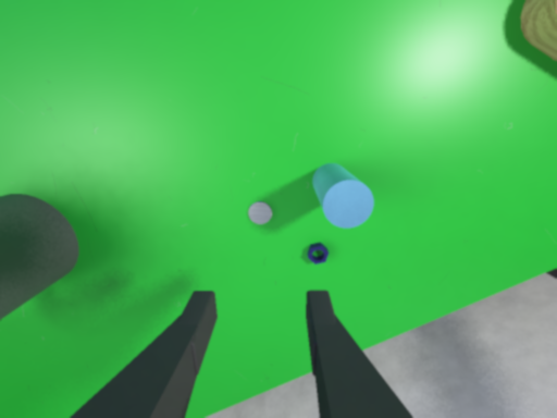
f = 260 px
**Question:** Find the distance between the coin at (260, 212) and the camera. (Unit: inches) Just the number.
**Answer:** 8.8

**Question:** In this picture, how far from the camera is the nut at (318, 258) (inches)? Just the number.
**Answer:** 9.2

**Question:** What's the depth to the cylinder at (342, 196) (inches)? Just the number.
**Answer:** 5.9

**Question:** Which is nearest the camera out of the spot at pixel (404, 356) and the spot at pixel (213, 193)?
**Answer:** spot at pixel (213, 193)

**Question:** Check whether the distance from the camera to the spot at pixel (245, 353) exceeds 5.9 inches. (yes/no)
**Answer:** Yes.

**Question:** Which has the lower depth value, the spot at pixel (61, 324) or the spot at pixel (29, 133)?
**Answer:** spot at pixel (29, 133)

